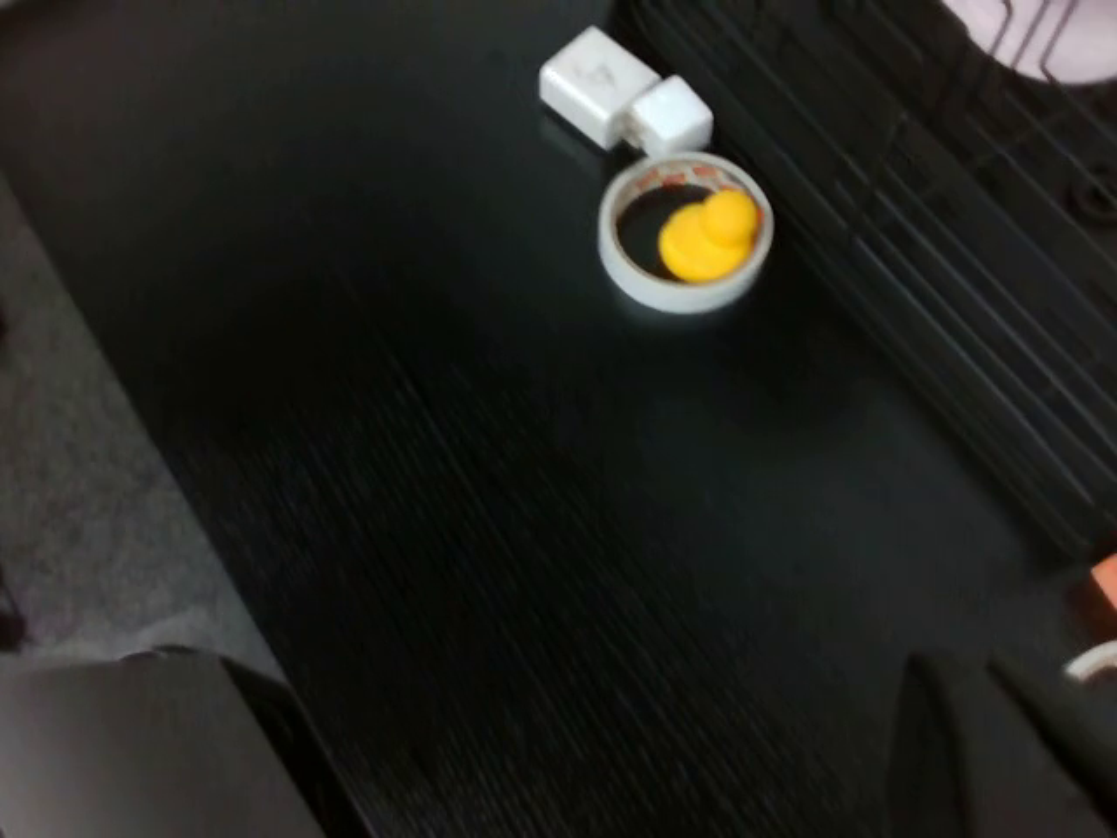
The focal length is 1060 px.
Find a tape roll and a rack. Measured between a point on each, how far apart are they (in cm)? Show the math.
Tape roll: at (711, 173), depth ≈ 59.4 cm
Rack: at (945, 182), depth ≈ 59.7 cm
Difference in the image plane ≈ 13.1 cm
Depth difference = 59.7 - 59.4 = 0.3 cm
Straight-line distance = √(difference in the image plane² + depth difference²) = √(13.1² + 0.3²) = 13.1 cm
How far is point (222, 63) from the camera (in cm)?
62.9
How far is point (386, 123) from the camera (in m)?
0.615
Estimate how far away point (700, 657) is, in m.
0.501
